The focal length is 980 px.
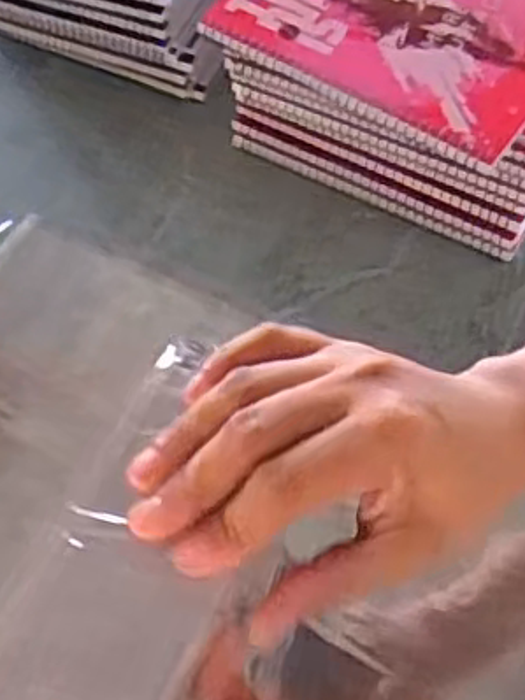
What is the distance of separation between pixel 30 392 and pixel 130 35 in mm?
232

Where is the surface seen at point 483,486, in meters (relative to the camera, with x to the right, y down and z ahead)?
(0.068, 0.042, 0.301)

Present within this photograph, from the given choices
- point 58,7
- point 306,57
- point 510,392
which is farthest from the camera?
point 58,7

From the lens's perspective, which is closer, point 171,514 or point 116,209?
point 171,514

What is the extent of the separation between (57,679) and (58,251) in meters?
0.357

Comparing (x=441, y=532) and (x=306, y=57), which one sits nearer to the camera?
(x=441, y=532)

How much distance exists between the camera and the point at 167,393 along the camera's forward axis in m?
0.554

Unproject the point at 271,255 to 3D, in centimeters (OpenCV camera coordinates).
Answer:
(0.6, -5.8, 59.7)

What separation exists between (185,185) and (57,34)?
13.5cm

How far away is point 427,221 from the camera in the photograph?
1.921 ft

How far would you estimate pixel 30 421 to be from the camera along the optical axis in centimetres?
55.8

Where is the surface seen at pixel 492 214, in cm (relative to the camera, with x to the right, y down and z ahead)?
(13.3, -7.9, 56.0)

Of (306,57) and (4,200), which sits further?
(4,200)

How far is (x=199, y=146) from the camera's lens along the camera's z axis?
64.3 cm

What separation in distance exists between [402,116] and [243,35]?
109mm

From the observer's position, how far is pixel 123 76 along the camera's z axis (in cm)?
66.6

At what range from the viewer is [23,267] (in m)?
0.603

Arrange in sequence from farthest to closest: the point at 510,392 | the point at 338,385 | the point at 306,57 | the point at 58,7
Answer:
the point at 58,7 > the point at 306,57 > the point at 510,392 > the point at 338,385

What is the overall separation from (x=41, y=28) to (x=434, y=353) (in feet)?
1.102

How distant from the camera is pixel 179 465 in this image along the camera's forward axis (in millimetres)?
306

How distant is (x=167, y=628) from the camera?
295 millimetres

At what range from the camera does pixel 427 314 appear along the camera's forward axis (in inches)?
22.29

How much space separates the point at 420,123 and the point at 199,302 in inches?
6.63
